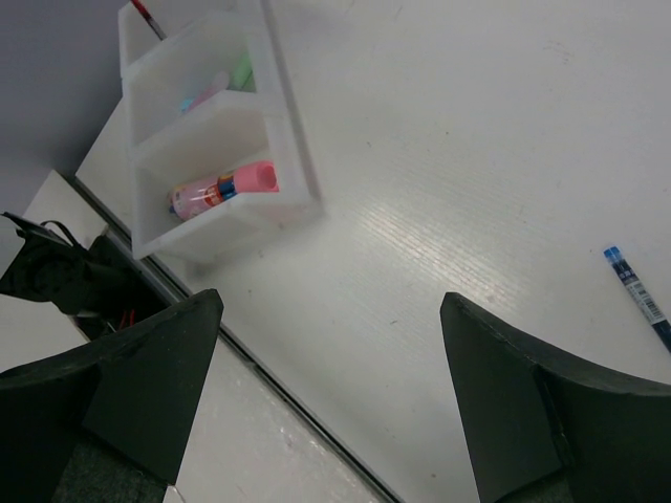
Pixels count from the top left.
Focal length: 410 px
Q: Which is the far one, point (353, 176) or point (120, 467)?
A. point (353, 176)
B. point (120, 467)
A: A
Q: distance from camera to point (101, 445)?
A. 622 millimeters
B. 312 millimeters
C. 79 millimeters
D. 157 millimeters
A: C
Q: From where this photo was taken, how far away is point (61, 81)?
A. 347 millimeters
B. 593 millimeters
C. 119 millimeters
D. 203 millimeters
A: B
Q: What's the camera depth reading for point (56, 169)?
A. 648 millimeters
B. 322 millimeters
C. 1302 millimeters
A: A
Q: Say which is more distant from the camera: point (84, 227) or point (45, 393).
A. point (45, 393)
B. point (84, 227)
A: B
